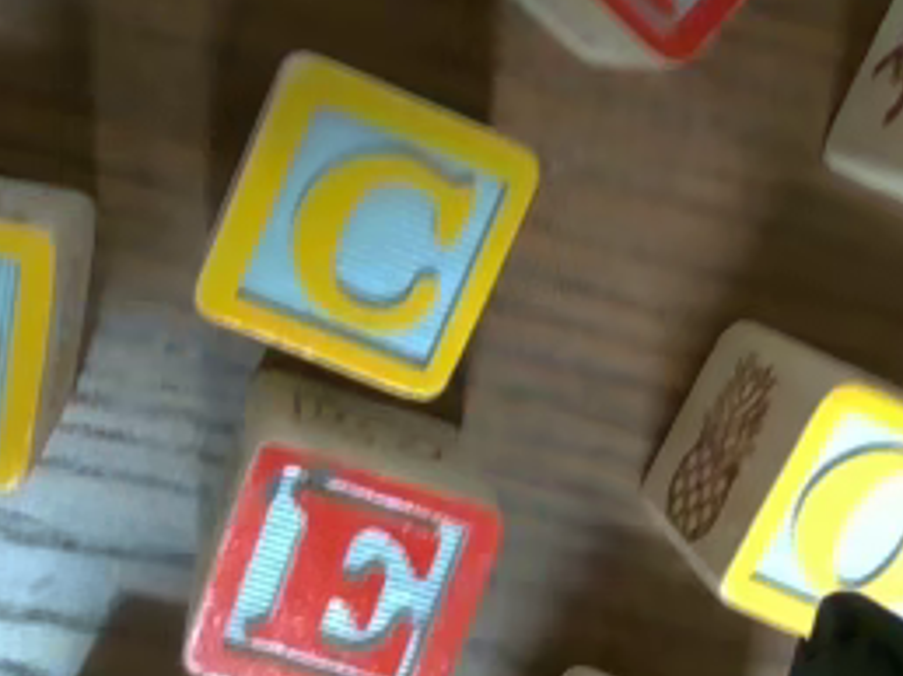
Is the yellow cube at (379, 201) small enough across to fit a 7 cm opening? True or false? true
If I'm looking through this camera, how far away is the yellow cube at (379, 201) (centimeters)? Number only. 12.1
